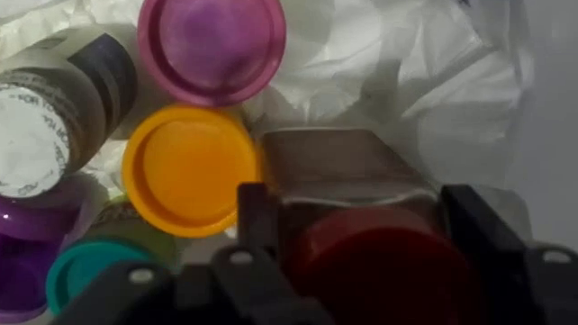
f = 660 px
Operator: Of the purple tub seen at 5,269 and the white-topped bottle seen at 47,112, is the latter farther from the camera? Answer yes or no.
Robot: no
Operator: Give the depth of the orange-lidded tub seen at 192,170 relative to the camera. Answer in meters. Number only.
Robot: 0.24
Operator: Estimate depth: the pink-lidded tub seen at 211,31. Answer in meters. Number only.
Robot: 0.22
Operator: Please compute the straight-line distance between the purple tub seen at 5,269 and the orange-lidded tub seen at 192,170. Answer in meters. Number only.
Robot: 0.10
Operator: What is the distance between the camera and the point at 549,203 (meters)? Number only.
Robot: 0.30
Operator: Quick one: the point at 251,313 or the point at 269,161, which is farther out from the camera?
Robot: point at 269,161
